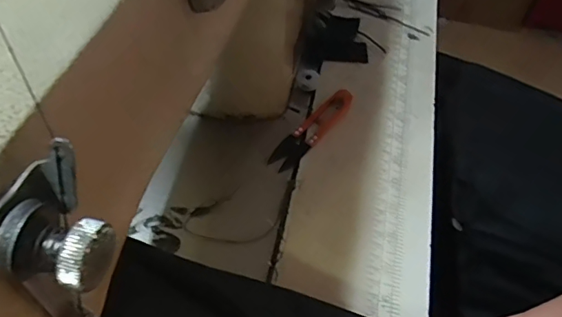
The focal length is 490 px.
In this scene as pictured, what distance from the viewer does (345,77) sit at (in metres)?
0.470

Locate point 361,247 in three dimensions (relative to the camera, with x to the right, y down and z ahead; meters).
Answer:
(0.059, 0.065, 0.358)

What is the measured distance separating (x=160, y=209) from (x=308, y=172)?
0.120 meters

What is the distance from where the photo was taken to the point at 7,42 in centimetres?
12.1

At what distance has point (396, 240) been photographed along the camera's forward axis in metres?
0.368

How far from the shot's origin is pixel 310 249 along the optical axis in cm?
35.3

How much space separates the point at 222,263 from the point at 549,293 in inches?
12.83

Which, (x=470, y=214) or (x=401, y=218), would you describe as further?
(x=470, y=214)

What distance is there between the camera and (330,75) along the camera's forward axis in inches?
18.38

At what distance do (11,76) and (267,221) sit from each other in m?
0.267

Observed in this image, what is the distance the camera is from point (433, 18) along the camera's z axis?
20.85 inches

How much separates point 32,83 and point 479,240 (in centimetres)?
45.8

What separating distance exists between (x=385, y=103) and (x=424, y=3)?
0.163 m

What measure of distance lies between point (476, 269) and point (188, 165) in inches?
11.57

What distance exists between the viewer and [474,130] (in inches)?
23.27

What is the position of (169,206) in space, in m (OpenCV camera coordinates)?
(-0.084, 0.036, 0.370)

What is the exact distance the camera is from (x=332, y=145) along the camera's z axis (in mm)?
414

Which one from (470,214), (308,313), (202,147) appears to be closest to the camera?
(308,313)

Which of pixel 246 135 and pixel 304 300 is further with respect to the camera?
pixel 246 135

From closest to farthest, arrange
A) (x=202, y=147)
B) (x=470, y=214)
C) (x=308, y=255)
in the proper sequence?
(x=308, y=255) → (x=202, y=147) → (x=470, y=214)

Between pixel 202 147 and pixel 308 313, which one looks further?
pixel 202 147

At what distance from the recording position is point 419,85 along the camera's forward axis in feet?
1.542

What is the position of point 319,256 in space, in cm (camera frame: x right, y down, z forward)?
(2.7, 7.0, 35.1)
